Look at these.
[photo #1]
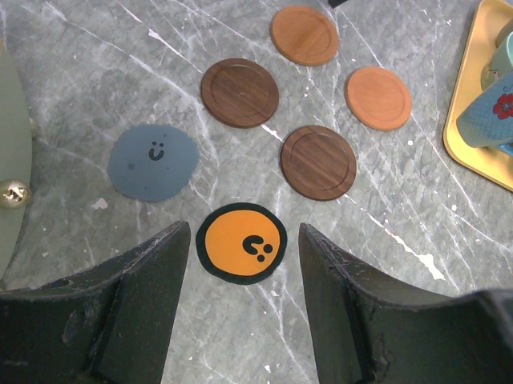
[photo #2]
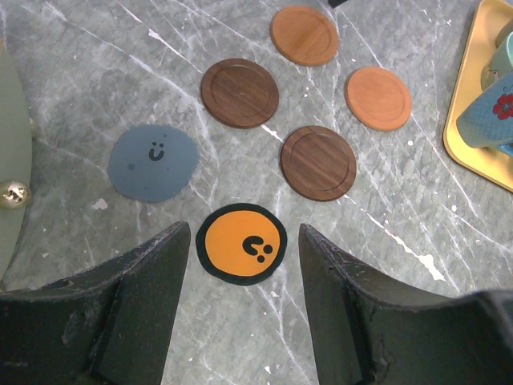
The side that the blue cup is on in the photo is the right.
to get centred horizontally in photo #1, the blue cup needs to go left.
